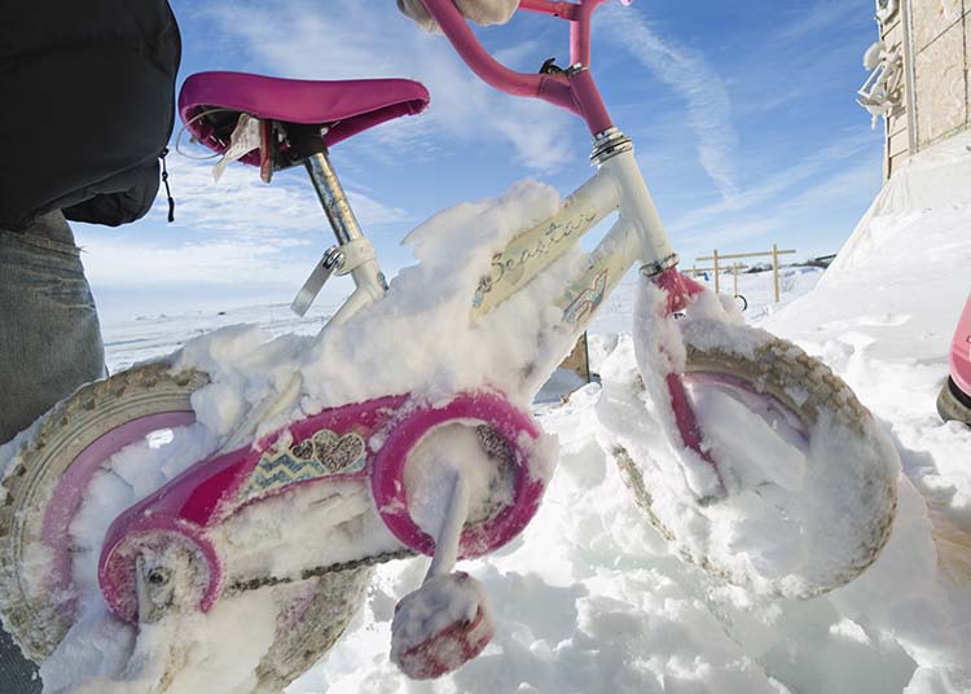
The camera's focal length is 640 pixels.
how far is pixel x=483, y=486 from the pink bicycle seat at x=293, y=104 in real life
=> 37.4 cm
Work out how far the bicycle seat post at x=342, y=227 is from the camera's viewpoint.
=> 60.8 cm
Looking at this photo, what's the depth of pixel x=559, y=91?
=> 67.1 cm
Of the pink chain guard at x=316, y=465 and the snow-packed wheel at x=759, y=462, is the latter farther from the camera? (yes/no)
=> yes
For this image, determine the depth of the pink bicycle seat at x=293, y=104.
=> 55.9 cm
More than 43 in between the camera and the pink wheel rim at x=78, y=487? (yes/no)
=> no
